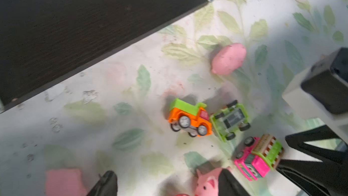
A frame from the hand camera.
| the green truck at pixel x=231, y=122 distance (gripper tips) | 114 mm. |
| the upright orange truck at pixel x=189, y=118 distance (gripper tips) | 86 mm. |
